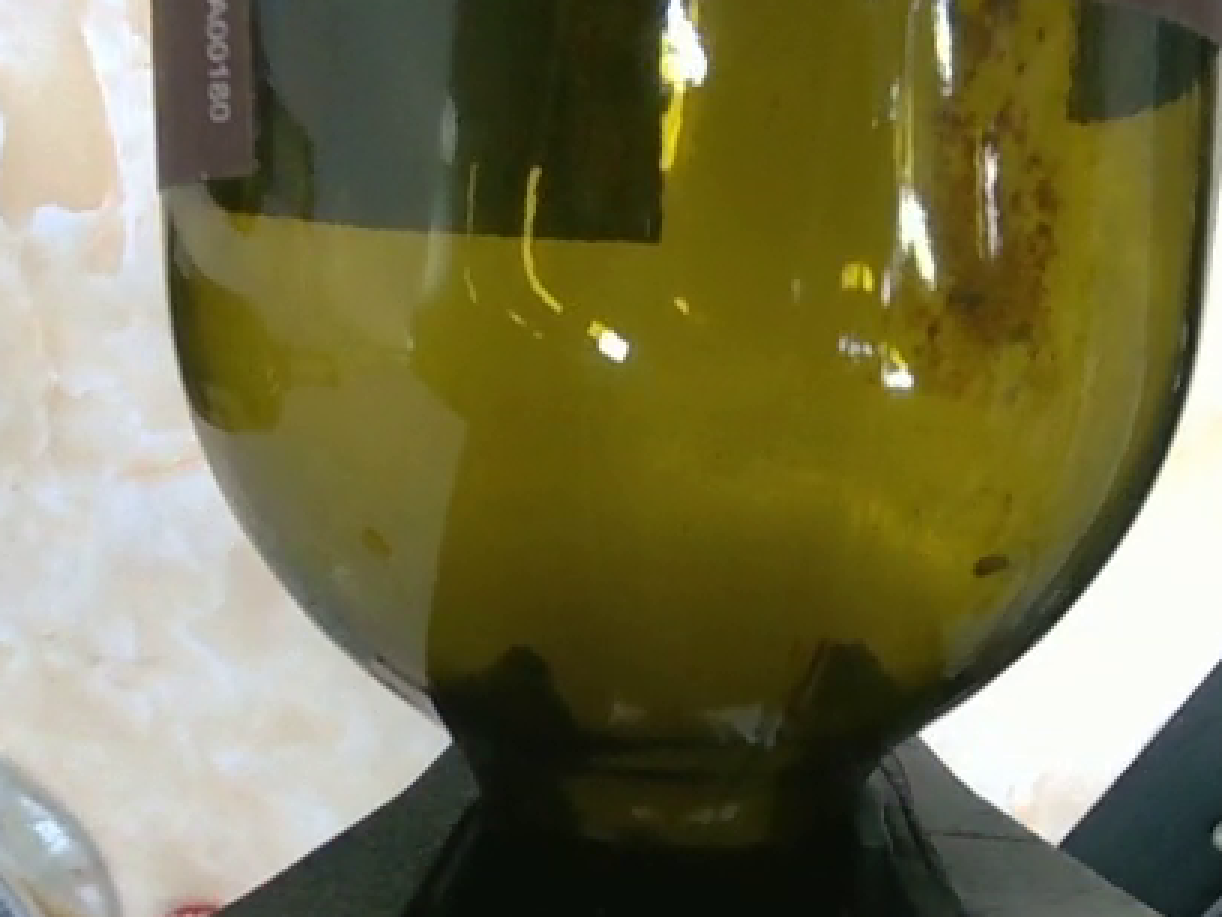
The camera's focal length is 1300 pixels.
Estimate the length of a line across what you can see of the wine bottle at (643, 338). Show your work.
Real size ≈ 6.9 cm
Edge pixels: (178, 338), (1193, 338)
Apparent size = 1193 - 178 = 1015 px
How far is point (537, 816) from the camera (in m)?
0.10
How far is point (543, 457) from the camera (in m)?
0.07
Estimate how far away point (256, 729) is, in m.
0.29
